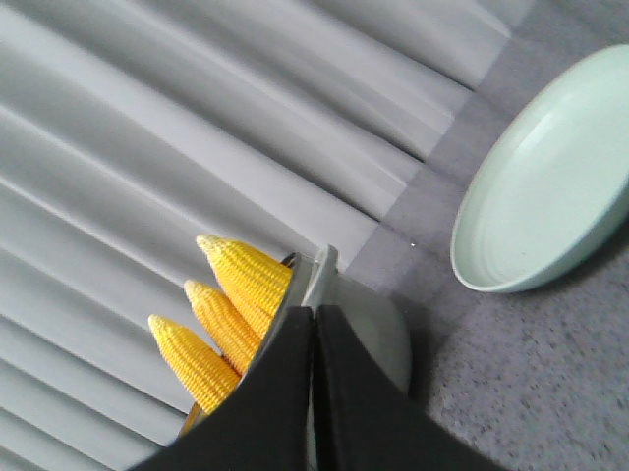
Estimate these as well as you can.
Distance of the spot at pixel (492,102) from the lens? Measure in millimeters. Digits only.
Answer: 631
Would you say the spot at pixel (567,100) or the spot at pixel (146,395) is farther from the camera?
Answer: spot at pixel (146,395)
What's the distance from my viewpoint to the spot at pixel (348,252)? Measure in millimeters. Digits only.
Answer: 853
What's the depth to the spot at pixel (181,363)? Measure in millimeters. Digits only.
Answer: 506
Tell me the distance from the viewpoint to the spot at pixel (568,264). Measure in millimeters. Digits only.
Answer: 291
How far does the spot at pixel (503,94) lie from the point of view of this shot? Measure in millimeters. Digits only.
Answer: 609
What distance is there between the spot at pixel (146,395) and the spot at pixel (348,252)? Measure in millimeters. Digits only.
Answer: 550
